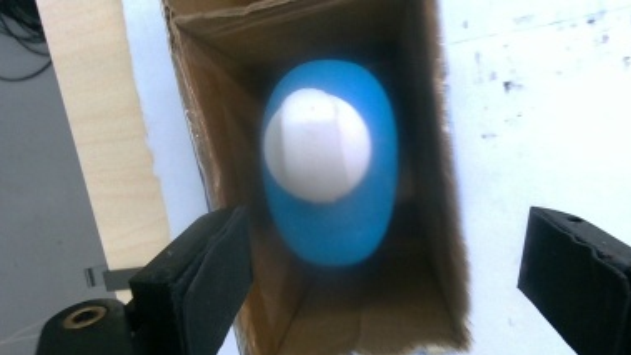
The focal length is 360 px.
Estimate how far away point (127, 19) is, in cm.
31.2
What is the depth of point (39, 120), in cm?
105.0
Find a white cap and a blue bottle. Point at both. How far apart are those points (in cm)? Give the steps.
White cap: pixel (317, 145), depth ≈ 10.2 cm
Blue bottle: pixel (330, 164), depth ≈ 10.5 cm
Difference across the image ≈ 0.6 cm
Depth difference = 10.5 - 10.2 = 0.3 cm
Distance = √(difference across the image² + depth difference²) = √(0.6² + 0.3²) = 0.7 cm
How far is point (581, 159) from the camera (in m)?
0.28
